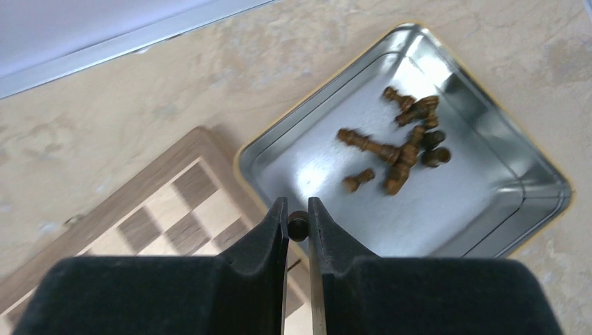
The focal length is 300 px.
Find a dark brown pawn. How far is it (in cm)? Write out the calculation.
Location: (352, 181)
Opposite edges: (345, 187), (372, 169)
Size in pixels = sqrt((372 - 345)**2 + (187 - 169)**2) = 32 px
Physical size ~ 2.9 cm
Depth = focal length * physical size / size in pixels = 300 * 2.9 / 32 = 27.2 cm
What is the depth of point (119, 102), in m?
0.295
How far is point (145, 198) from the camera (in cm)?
25.9
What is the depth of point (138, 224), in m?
0.257
